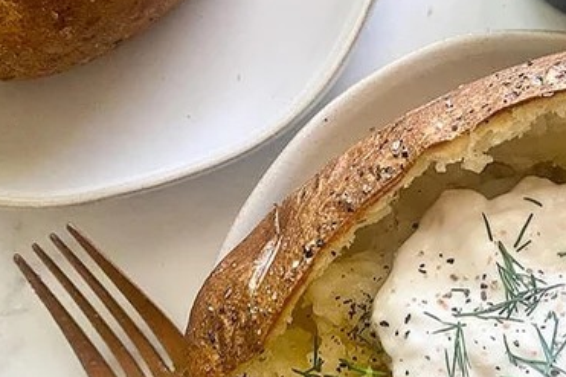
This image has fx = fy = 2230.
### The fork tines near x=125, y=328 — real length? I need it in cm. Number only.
4.3

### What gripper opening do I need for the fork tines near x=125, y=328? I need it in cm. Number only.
2.1

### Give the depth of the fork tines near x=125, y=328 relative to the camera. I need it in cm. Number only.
53.7

